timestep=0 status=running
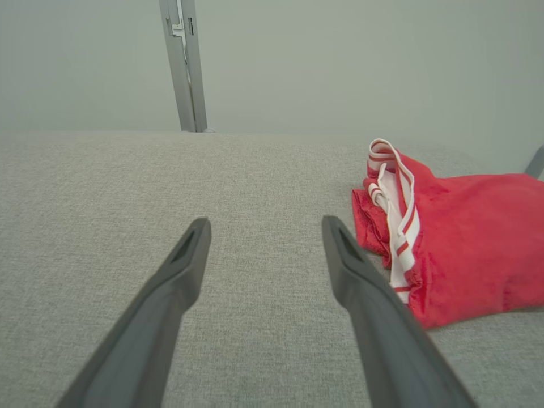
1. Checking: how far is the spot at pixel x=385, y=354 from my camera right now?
6.3 centimeters
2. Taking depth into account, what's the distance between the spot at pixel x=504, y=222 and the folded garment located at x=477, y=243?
4.0 centimeters
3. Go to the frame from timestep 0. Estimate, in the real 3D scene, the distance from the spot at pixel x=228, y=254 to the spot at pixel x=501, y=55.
79.6 centimeters
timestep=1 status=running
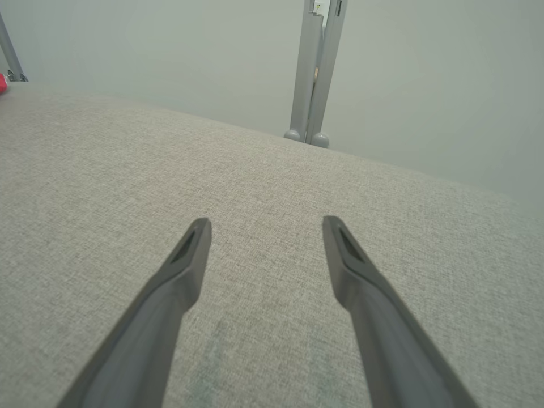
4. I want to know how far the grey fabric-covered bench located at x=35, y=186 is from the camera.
21.0 centimeters
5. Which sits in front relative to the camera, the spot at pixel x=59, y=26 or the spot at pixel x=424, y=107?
the spot at pixel x=424, y=107
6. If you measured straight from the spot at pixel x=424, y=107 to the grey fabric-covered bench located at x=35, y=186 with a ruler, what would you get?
59.8 centimeters
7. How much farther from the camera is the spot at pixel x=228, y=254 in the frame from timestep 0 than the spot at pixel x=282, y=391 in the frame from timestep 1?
10.3 centimeters
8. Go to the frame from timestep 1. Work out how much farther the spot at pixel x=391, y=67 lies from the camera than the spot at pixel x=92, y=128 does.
22.1 centimeters
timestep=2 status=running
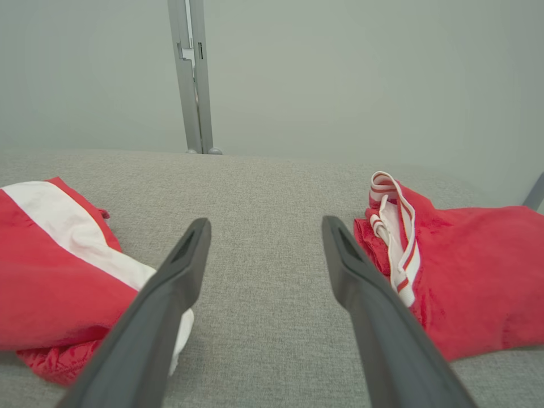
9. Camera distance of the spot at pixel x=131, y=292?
17.0 centimeters
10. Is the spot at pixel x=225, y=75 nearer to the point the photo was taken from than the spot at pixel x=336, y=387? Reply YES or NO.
NO
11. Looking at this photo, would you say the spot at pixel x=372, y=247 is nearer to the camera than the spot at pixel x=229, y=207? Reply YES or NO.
YES
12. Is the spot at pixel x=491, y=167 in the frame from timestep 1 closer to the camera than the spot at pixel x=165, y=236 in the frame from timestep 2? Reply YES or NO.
NO
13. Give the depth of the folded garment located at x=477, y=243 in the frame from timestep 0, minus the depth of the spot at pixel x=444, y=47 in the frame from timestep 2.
-42.2 centimeters
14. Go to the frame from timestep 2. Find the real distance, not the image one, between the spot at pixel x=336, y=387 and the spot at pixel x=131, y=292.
14.0 centimeters
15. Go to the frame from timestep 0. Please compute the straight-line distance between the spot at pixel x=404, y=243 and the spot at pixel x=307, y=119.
61.2 centimeters
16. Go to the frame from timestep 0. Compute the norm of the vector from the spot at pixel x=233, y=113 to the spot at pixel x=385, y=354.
74.3 centimeters
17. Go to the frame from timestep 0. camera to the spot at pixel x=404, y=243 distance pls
18.9 centimeters
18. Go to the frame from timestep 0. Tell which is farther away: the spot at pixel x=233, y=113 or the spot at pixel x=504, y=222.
the spot at pixel x=233, y=113
